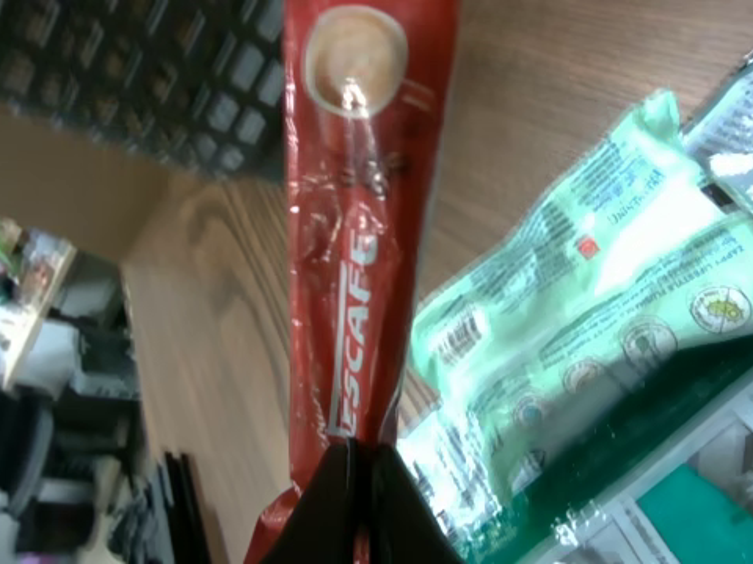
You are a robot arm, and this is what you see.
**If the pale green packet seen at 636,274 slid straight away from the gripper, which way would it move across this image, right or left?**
right

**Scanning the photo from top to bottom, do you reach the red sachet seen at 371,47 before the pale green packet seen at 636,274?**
yes

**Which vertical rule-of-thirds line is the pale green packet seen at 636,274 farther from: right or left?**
left

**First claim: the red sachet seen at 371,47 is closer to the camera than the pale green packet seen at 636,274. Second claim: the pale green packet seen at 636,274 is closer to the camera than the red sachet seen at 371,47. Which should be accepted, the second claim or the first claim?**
the first claim

